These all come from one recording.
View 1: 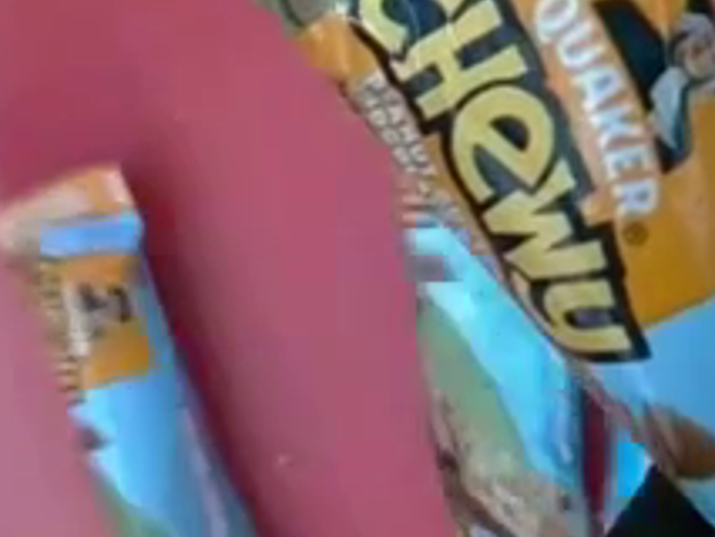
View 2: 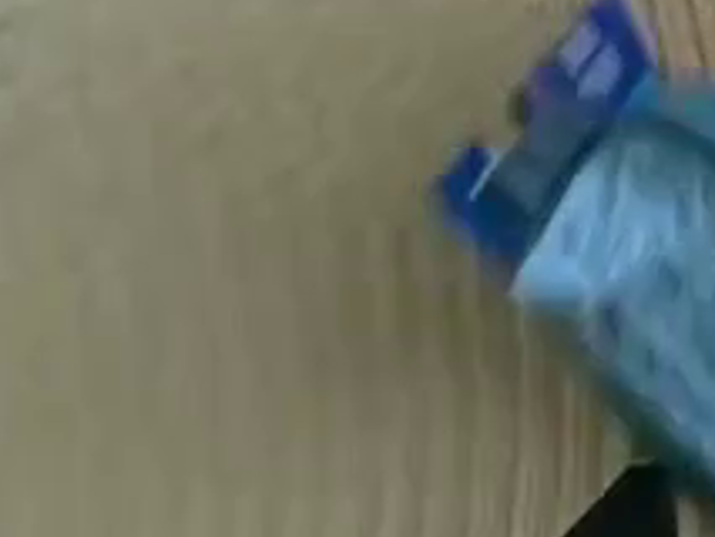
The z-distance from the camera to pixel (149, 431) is 13.2cm.
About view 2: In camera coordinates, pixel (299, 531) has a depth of 13.4cm.
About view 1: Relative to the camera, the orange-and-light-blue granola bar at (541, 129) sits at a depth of 8.0cm.
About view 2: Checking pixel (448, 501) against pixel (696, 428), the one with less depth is pixel (696, 428).
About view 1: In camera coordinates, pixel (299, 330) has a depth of 27.7cm.
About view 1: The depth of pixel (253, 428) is 28.7cm.
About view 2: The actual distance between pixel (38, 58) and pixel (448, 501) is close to 6.7cm.
